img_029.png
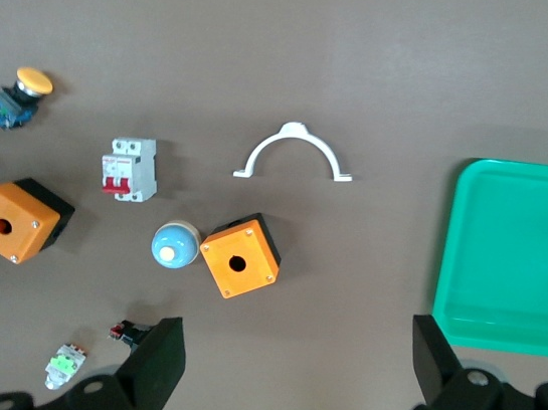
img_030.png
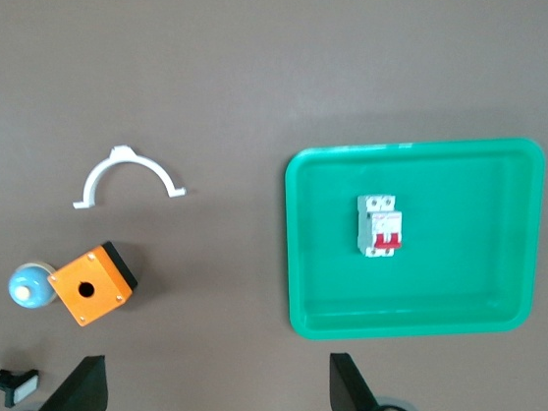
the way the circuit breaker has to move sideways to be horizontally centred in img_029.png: right.
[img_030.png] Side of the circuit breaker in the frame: right.
